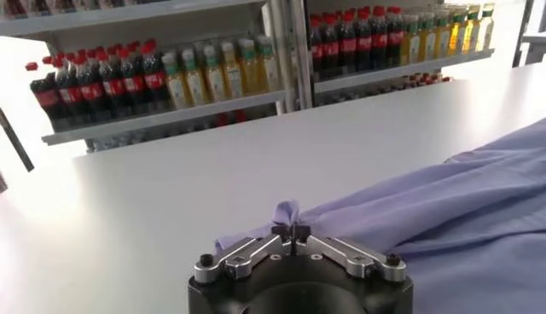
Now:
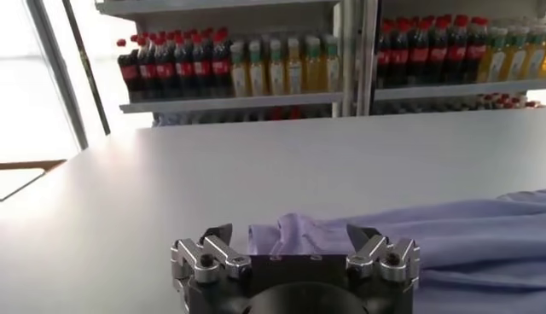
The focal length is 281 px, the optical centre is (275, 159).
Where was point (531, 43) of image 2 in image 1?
[437, 26]
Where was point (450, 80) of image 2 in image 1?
[379, 66]
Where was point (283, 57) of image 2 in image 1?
[220, 62]
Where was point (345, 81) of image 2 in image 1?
[284, 79]
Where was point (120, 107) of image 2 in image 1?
[43, 138]
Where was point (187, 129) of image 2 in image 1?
[128, 149]
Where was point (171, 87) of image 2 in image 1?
[102, 109]
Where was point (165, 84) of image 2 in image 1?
[95, 106]
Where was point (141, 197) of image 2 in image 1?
[85, 234]
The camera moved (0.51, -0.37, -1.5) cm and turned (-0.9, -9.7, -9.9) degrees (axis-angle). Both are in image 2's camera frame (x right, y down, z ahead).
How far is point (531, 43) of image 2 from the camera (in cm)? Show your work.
Match in image 1: (437, 26)
Lens distortion: small
Corrected for the turn = (437, 26) rotated by (0.9, 9.7, 9.9) degrees = (535, 41)
Shift in x = 535 - 531 = 4 px, too small to triangulate
Depth by eye ~ 104.0 cm
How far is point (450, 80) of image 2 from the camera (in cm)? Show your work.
Match in image 1: (379, 66)
Lens distortion: small
Corrected for the turn = (379, 66) rotated by (0.9, 9.7, 9.9) degrees = (455, 78)
Shift in x = 455 - 450 = 5 px, too small to triangulate
Depth by eye ~ 110.1 cm
